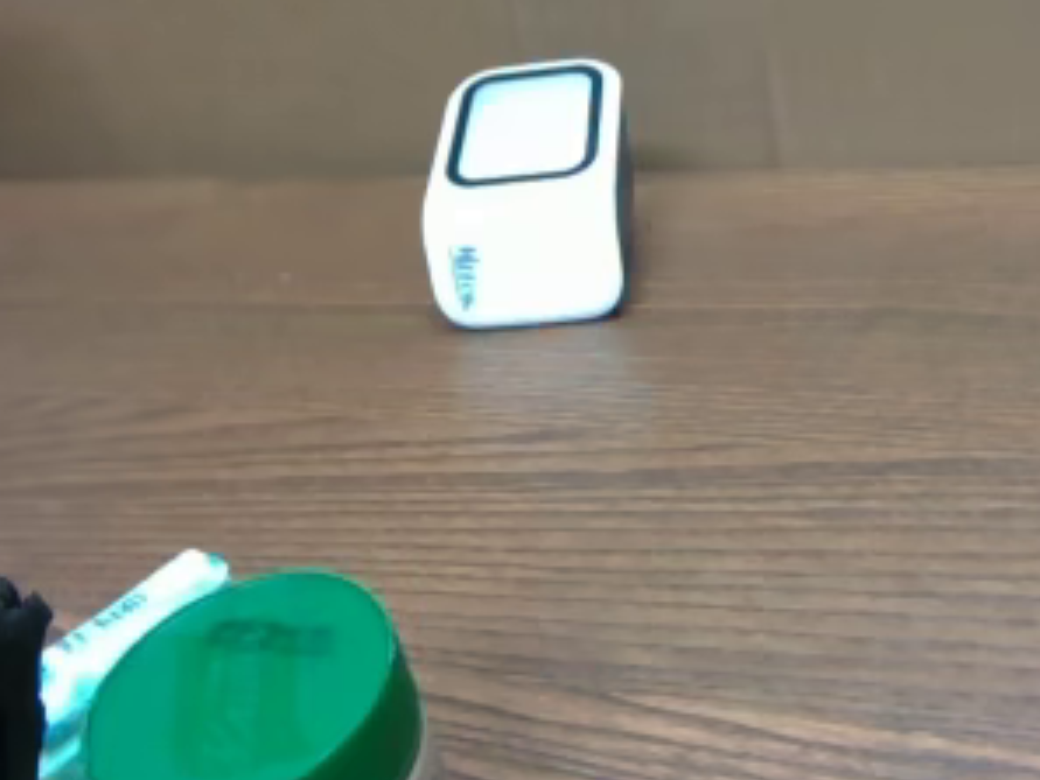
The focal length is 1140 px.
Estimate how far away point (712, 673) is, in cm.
32.7
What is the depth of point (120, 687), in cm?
24.0
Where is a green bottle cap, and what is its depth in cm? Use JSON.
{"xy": [250, 732], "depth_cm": 22.5}
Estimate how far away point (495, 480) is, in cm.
42.5
